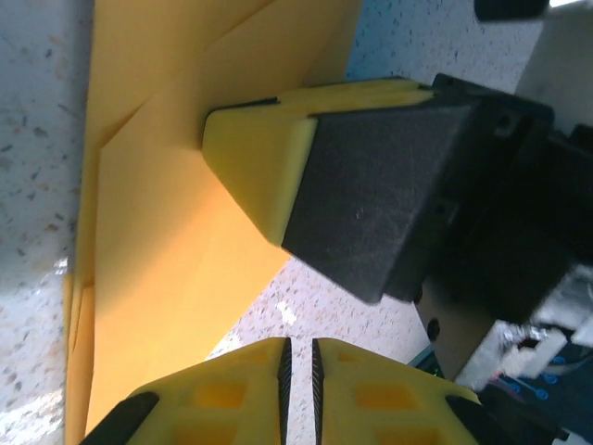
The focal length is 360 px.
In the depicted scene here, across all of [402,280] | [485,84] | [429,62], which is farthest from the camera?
[485,84]

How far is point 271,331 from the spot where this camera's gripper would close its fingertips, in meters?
0.09

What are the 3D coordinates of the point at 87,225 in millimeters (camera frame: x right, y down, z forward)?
(-56, 1, 96)

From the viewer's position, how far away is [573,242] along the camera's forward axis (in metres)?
0.08

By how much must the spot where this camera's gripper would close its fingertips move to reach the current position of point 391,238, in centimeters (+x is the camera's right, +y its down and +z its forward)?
(2.3, -3.0, 0.0)

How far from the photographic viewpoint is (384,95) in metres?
0.10

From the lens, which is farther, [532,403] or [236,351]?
[532,403]

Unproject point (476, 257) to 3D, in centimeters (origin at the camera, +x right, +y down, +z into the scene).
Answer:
(5.0, 1.0, 9.9)

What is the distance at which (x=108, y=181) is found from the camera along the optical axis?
96 millimetres

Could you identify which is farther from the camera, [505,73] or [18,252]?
[505,73]

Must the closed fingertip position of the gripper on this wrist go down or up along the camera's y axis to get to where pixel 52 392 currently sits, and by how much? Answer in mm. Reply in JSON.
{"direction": "down", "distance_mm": 17}

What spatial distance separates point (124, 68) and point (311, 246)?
0.213ft

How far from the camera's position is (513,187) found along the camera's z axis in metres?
0.09

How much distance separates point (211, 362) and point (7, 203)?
0.06 metres

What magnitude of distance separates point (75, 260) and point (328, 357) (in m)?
0.07

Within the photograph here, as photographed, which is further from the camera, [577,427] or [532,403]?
[532,403]

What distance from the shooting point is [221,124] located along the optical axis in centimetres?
10.0

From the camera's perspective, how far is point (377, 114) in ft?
0.26

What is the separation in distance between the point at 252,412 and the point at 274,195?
0.05 metres

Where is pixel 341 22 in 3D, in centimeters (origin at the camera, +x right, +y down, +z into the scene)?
(1.7, -7.4, 13.3)

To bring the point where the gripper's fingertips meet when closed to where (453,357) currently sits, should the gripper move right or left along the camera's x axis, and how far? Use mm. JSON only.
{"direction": "right", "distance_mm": 40}

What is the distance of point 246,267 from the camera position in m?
0.15

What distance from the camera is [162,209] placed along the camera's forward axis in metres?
0.11

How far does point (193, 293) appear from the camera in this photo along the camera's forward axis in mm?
133

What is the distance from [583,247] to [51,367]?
5.64 inches

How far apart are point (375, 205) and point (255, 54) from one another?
0.06 metres

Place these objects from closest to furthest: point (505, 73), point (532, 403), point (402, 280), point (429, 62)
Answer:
1. point (402, 280)
2. point (429, 62)
3. point (505, 73)
4. point (532, 403)
